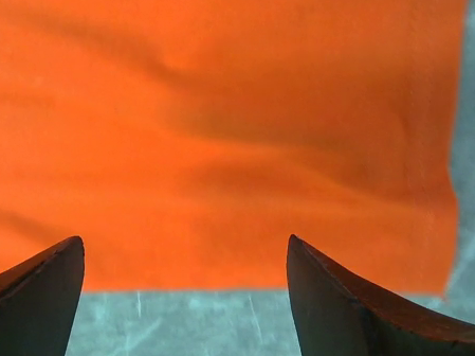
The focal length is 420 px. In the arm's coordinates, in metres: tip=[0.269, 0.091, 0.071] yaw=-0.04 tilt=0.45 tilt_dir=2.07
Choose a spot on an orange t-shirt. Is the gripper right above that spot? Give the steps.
Orange t-shirt: at (181, 105)
Spot straight below the gripper: (218, 177)
Gap right in the image ≈ -0.017 m
Gap up in the image ≈ 0.034 m
Image right, in the arm's axes = (cos(yaw), sin(yaw)) = (cos(-0.04), sin(-0.04)) = (0.999, -0.040)
Image up, in the arm's axes = (-sin(yaw), cos(yaw)) = (0.040, 0.999)
Move = gap right × image right + gap up × image up = -0.017 × (0.999, -0.040) + 0.034 × (0.040, 0.999) = (-0.016, 0.035) m
New position = tip + move = (0.269, 0.091) + (-0.016, 0.035) = (0.253, 0.126) m
Distance to move = √((-0.016)² + 0.035²) = 0.038 m
Lined up (within 0.02 m)? 0.038 ≥ 0.02, so no
